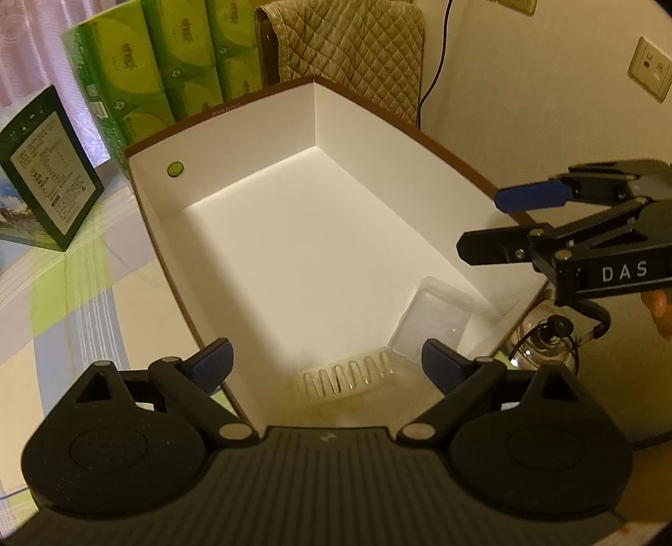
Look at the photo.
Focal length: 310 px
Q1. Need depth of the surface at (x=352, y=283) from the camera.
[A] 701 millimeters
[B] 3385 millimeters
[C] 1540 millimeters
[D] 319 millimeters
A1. [D] 319 millimeters

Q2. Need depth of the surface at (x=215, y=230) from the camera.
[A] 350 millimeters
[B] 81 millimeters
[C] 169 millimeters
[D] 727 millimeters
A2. [A] 350 millimeters

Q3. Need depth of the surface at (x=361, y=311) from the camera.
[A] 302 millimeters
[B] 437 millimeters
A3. [A] 302 millimeters

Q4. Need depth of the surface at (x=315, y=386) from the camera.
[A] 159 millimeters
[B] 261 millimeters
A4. [B] 261 millimeters

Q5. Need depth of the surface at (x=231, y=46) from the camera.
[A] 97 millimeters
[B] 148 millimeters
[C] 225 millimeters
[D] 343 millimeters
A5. [D] 343 millimeters

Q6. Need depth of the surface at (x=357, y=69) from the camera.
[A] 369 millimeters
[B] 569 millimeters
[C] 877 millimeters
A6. [B] 569 millimeters

